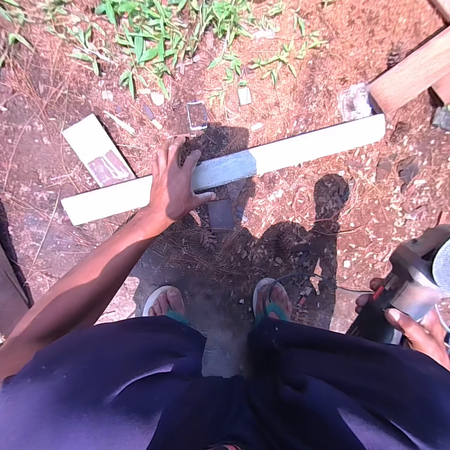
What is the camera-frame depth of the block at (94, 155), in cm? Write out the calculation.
Edge pixels: (78, 122), (119, 183)
Actual size across the view ≈ 16.2 cm
Size in pixels = sqrt((119 - 78)^2 + (183 - 122)^2) = 73 px
Focal length ≈ 210 px
Depth = focal length * actual size / size in pixels = 210 * 16.2 / 73 = 46.6 cm
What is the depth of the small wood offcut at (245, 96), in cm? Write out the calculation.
Edge pixels: (243, 86), (246, 105)
Actual size across the view ≈ 4.3 cm
Size in pixels = sqrt((246 - 243)^2 + (105 - 86)^2) = 19 px
Depth = focal length * actual size / size in pixels = 210 * 4.3 / 19 = 47.5 cm
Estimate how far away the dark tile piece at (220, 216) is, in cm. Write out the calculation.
Edge pixels: (220, 199), (220, 230)
Actual size across the view ≈ 7.8 cm
Size in pixels = 230 - 199 = 31 px
Depth = focal length * actual size / size in pixels = 210 * 7.8 / 31 = 52.8 cm
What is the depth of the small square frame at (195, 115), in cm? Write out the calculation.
Edge pixels: (194, 101), (199, 130)
Actual size across the view ≈ 6.8 cm
Size in pixels = sqrt((199 - 194)^2 + (130 - 101)^2) = 29 px
Depth = focal length * actual size / size in pixels = 210 * 6.8 / 29 = 49.2 cm
